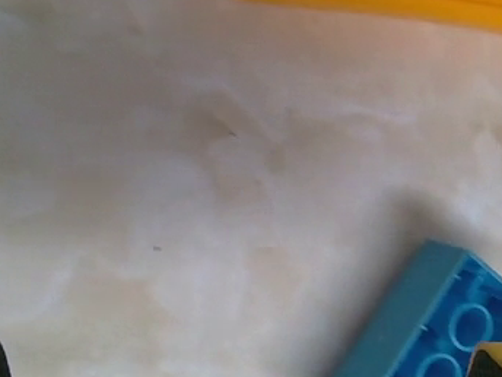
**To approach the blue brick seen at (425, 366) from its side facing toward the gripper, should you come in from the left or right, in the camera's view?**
left

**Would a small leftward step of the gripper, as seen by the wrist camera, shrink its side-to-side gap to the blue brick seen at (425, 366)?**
no

